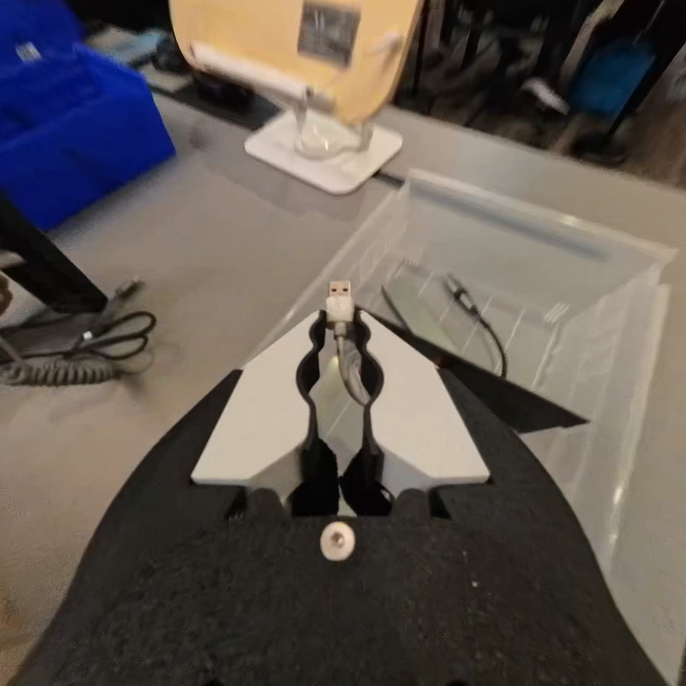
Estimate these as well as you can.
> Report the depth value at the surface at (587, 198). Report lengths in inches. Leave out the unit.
14.9
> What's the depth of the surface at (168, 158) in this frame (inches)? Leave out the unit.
18.9
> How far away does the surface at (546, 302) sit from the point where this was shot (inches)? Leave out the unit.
11.5
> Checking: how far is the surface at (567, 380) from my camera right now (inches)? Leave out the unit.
9.2
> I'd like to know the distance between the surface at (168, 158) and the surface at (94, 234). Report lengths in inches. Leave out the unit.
7.1
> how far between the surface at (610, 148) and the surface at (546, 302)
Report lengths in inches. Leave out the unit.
69.3
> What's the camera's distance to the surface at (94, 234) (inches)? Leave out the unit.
16.1
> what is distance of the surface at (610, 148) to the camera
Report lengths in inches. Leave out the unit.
54.0
